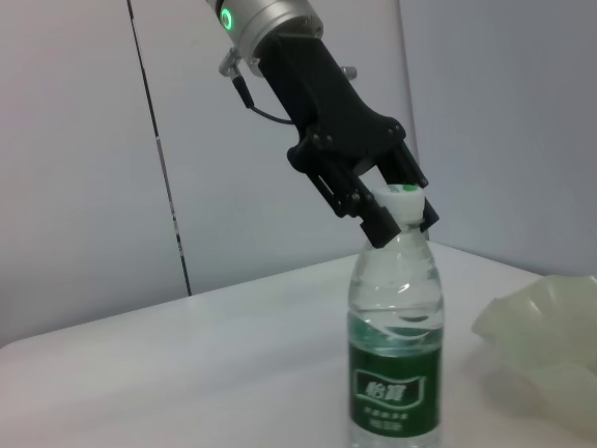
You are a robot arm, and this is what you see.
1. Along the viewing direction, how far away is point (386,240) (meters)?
0.377 m
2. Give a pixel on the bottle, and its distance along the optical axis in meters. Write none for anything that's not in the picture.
(398,380), 0.378 m
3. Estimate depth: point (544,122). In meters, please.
0.666 m
